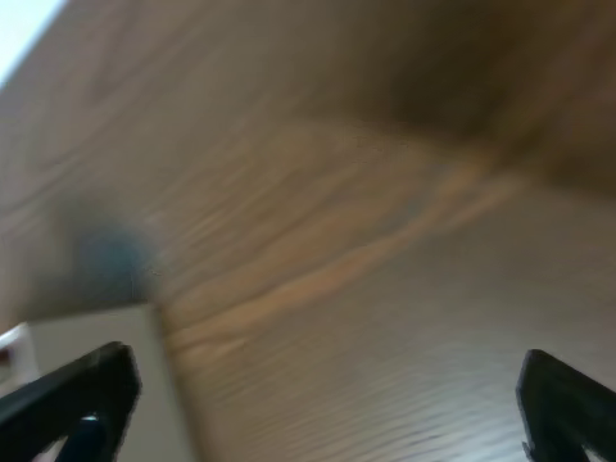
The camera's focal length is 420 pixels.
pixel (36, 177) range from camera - 40 cm
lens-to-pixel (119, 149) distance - 34 cm
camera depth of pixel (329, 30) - 25 cm
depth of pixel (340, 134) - 25 cm
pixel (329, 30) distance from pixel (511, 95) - 12 cm
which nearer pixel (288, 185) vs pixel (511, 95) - pixel (511, 95)
